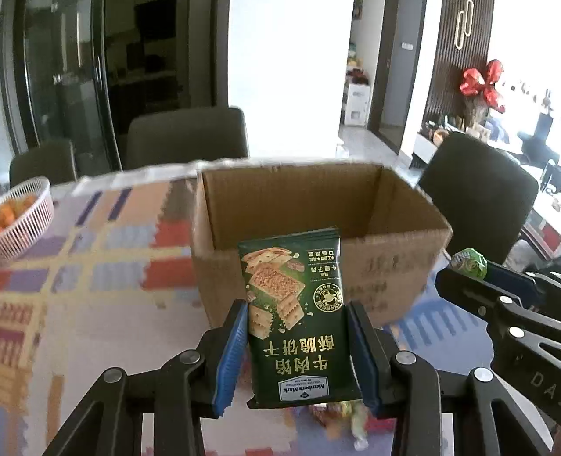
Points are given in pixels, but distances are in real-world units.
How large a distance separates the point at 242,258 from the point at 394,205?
0.816 feet

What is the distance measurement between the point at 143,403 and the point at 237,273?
13.2cm

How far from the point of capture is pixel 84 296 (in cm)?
31.8

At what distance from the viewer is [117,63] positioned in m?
2.571

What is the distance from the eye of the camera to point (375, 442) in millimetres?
191

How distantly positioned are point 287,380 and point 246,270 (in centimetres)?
5.3

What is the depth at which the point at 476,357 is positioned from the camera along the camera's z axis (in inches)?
9.92

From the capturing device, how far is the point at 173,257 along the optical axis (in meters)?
0.390

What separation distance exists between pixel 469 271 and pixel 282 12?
136.5 cm

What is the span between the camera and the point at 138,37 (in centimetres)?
241.9

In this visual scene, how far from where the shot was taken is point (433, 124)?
200.5cm

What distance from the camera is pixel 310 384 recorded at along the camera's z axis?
100 mm

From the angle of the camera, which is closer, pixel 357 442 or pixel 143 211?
pixel 357 442

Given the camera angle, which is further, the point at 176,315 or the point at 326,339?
the point at 176,315

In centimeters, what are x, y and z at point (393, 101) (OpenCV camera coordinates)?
(144.4, -166.9, 302.4)

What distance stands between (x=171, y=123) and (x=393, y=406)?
82.0cm

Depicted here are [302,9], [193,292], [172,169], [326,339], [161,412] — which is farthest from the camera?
[302,9]

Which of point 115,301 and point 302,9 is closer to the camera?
point 115,301

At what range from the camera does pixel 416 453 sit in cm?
3.8

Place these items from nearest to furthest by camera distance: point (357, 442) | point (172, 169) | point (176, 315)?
point (357, 442), point (176, 315), point (172, 169)

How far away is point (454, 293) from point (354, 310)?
0.067 meters

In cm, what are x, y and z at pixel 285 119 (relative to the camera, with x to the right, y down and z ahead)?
(2.1, -57.4, 135.0)

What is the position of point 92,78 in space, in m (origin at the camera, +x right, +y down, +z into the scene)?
(-1.084, -0.859, 1.082)
